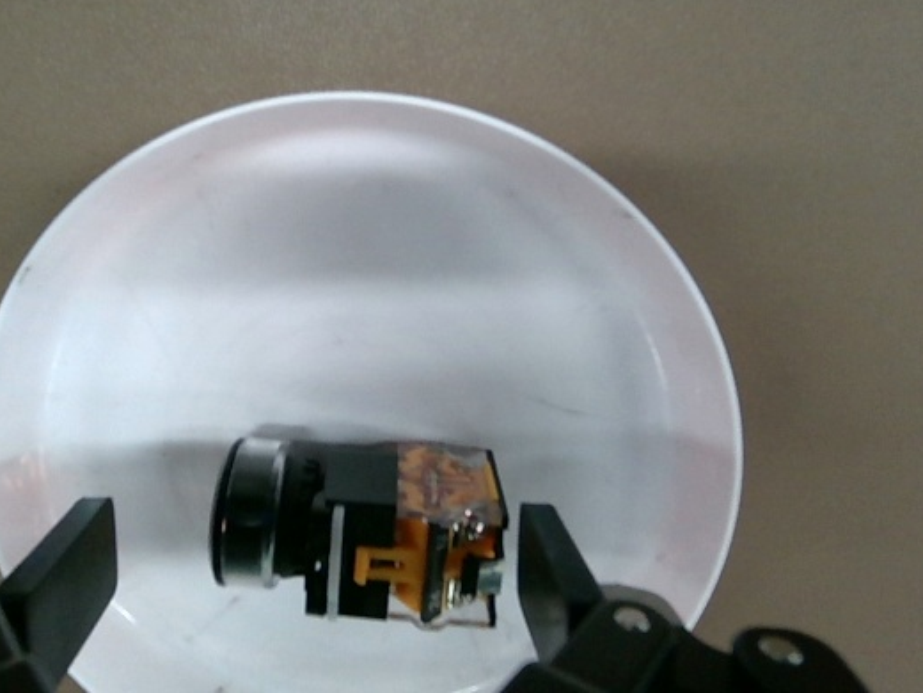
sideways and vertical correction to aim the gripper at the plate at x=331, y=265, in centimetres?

right by 0.2; up by 5.9

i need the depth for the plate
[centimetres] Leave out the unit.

17.2

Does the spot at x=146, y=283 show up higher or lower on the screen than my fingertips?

higher

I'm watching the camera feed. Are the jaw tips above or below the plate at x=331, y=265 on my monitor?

below

